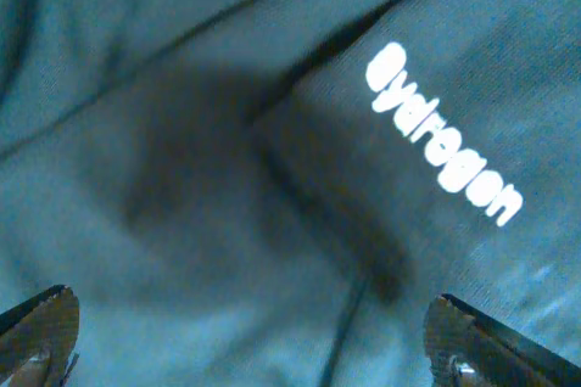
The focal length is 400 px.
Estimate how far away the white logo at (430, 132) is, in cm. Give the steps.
Physical size: about 6.7 cm
Opposite edges: (372, 59), (504, 224)
Size in the image = sqrt((504 - 372)^2 + (224 - 59)^2) = 211 px
Depth = focal length * physical size / size in the image = 400 * 6.7 / 211 = 12.7 cm
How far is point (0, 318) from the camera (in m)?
0.074
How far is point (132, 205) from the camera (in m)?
0.122
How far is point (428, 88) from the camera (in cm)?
11.6
